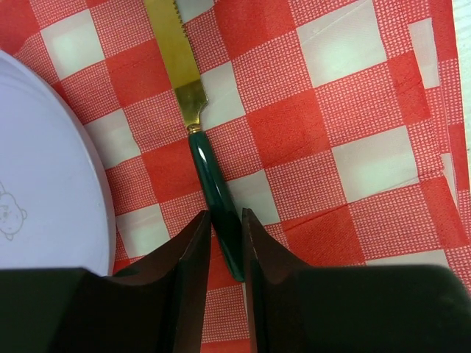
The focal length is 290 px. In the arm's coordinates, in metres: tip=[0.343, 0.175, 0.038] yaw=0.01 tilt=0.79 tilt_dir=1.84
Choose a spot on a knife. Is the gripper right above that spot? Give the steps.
Knife: at (163, 11)
Going straight down, the gripper lands at: (226, 216)
Offset right in the image ≈ -0.030 m
Offset up in the image ≈ 0.101 m
Image right, in the arm's axes = (cos(yaw), sin(yaw)) = (cos(0.01), sin(0.01)) = (1.000, 0.010)
Image up, in the arm's axes = (-sin(yaw), cos(yaw)) = (-0.010, 1.000)
Move = offset right × image right + offset up × image up = -0.030 × (1.000, 0.010) + 0.101 × (-0.010, 1.000) = (-0.031, 0.101) m
Goal = tip + move = (0.343, 0.175) + (-0.031, 0.101) = (0.312, 0.276) m
Length of the move = √((-0.031)² + 0.101²) = 0.106 m
Lined up (within 0.02 m)? 0.106 ≥ 0.02, so no
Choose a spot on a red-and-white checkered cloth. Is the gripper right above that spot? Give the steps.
Red-and-white checkered cloth: at (333, 117)
Going straight down, the gripper lands at: (226, 216)
Offset right in the image ≈ 0.050 m
Offset up in the image ≈ 0.047 m
Image right, in the arm's axes = (cos(yaw), sin(yaw)) = (cos(0.01), sin(0.01)) = (1.000, 0.010)
Image up, in the arm's axes = (-sin(yaw), cos(yaw)) = (-0.010, 1.000)
Move = offset right × image right + offset up × image up = 0.050 × (1.000, 0.010) + 0.047 × (-0.010, 1.000) = (0.050, 0.048) m
Goal = tip + move = (0.343, 0.175) + (0.050, 0.048) = (0.393, 0.223) m
Length of the move = √(0.050² + 0.048²) = 0.069 m
Lined up (within 0.02 m)? 0.069 ≥ 0.02, so no
